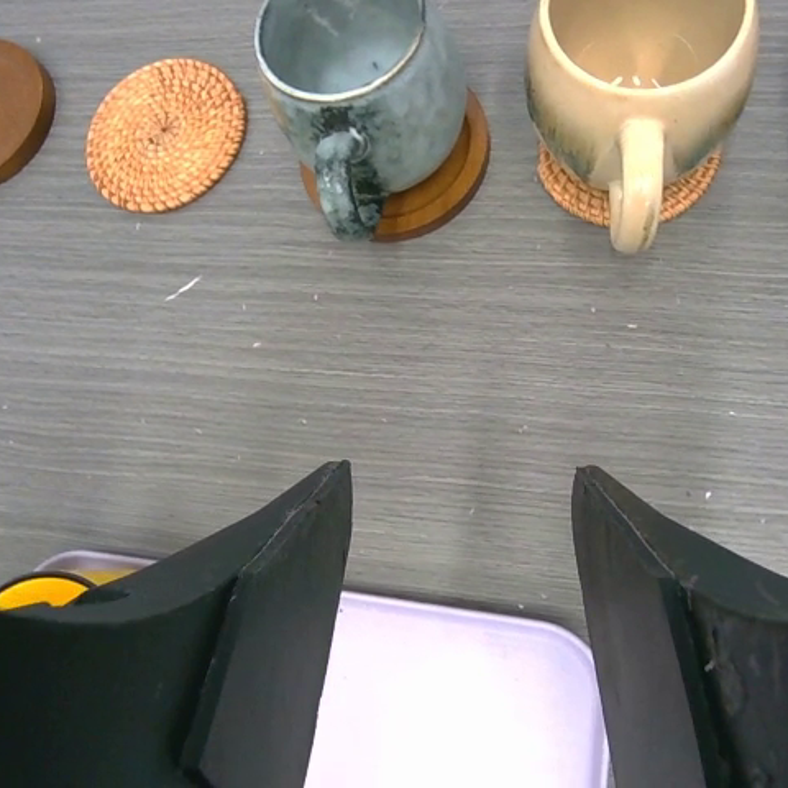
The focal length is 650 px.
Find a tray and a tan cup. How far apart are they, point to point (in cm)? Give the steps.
Tray: pixel (442, 696), depth ≈ 30.0 cm
Tan cup: pixel (639, 91), depth ≈ 25.0 cm
Offset across the image ≈ 27.1 cm
Depth offset = 30.0 - 25.0 = 5.0 cm
Total distance = sqrt(offset across the image^2 + depth offset^2) = sqrt(27.1^2 + 5.0^2) = 27.6 cm
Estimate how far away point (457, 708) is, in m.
0.298
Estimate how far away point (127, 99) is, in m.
0.407
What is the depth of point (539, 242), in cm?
34.6
